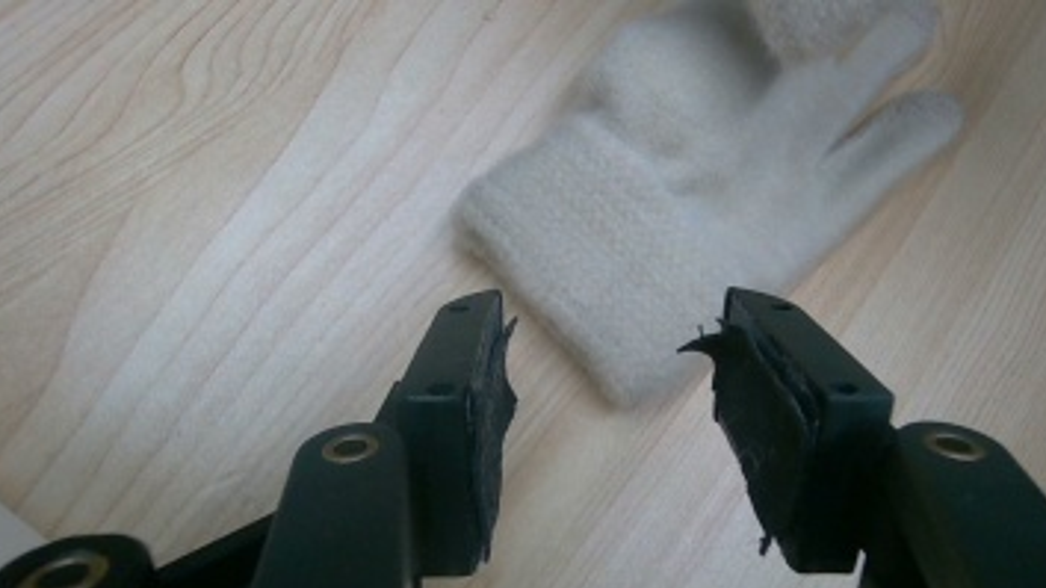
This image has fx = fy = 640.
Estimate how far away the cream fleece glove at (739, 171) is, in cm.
18.4
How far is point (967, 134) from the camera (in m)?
0.23
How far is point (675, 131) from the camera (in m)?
0.17
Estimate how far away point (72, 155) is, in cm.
16.8
